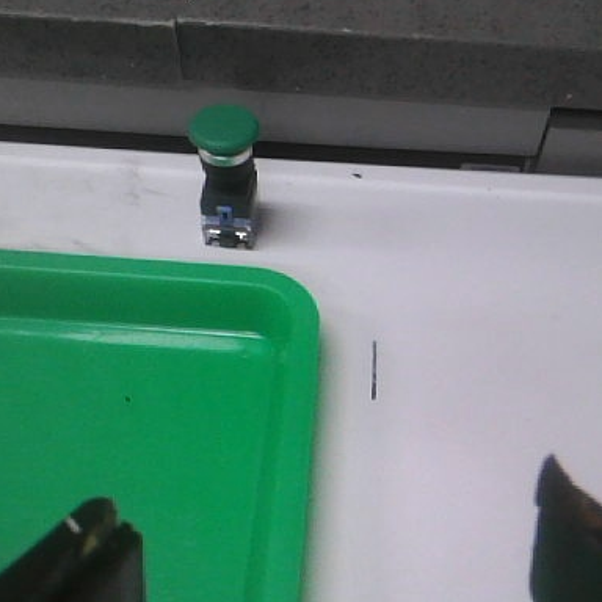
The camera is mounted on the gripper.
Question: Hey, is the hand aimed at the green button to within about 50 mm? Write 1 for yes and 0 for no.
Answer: 0

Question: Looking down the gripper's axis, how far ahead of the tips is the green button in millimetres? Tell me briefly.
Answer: 323 mm in the pointing direction.

